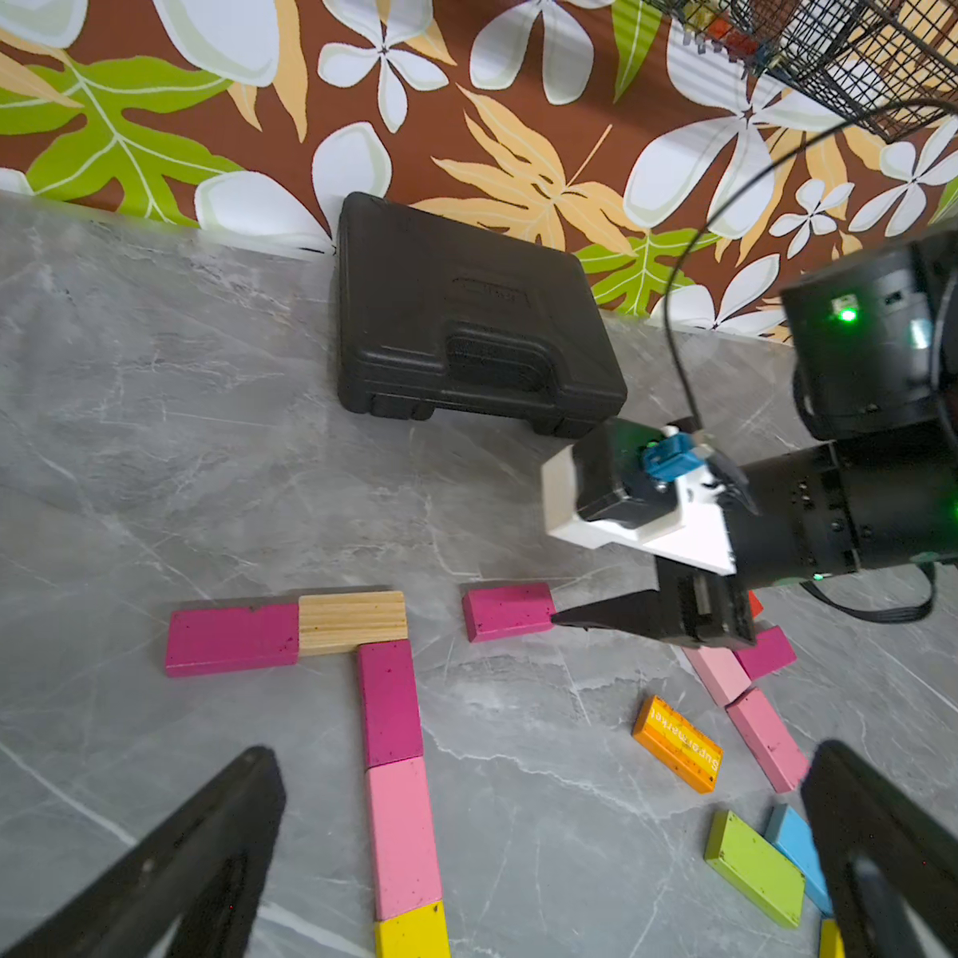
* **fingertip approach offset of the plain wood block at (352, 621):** 17.8 centimeters.
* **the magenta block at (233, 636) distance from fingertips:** 24.7 centimeters.
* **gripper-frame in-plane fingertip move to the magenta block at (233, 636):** Left by 16.0 centimeters and down by 11.0 centimeters.
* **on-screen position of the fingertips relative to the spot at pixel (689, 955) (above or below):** Above.
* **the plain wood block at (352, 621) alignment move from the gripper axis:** Left by 10.9 centimeters and down by 12.3 centimeters.
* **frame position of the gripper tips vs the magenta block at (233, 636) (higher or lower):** Lower.
